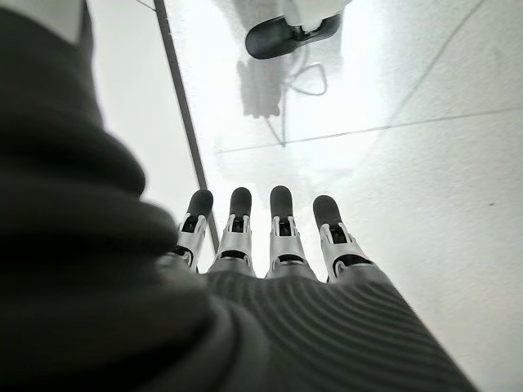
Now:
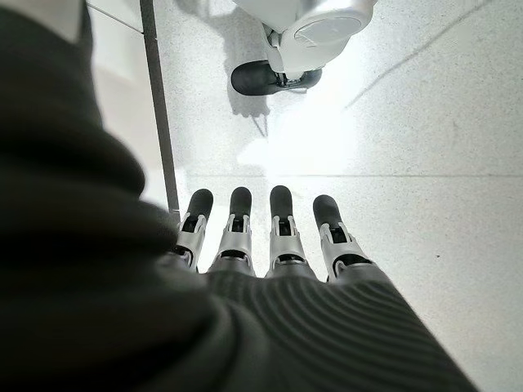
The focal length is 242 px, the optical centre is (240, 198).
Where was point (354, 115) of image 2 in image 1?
[381, 60]
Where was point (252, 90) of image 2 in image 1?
[268, 51]
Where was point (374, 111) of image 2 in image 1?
[403, 51]
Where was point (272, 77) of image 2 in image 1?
[288, 32]
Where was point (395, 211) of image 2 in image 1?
[439, 160]
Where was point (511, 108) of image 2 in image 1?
out of view
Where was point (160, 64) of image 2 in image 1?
[173, 43]
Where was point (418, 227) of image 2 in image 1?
[467, 174]
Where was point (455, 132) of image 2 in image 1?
[496, 63]
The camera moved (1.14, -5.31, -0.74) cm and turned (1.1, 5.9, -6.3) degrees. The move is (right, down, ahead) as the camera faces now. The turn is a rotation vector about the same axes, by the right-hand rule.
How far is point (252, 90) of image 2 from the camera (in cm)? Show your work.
Same point in image 1: (268, 51)
Lens distortion: small
Without the rotation = (268, 51) rotated by (-1.1, -5.9, 6.3) degrees = (258, 61)
Parallax in y = 61 - 90 = -29 px
Pixels from centre = 61 - 198 = -137 px
Depth = (focal length * move down - pixels from centre * move ahead) / parallax = (242 * (-5.31) - (-137) * (-0.74)) / (-29) = (-1285.02 - 101.38) / (-29) = -1386.4 / (-29) = 47.8 cm
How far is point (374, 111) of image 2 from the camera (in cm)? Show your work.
Same point in image 1: (403, 51)
Lens distortion: small
Without the rotation = (403, 51) rotated by (-1.1, -5.9, 6.3) degrees = (381, 82)
Parallax in y = 82 - 111 = -29 px
Pixels from centre = 82 - 198 = -116 px
Depth = (focal length * move down - pixels from centre * move ahead) / parallax = (242 * (-5.31) - (-116) * (-0.74)) / (-29) = (-1285.02 - 85.84) / (-29) = -1370.86 / (-29) = 47.3 cm
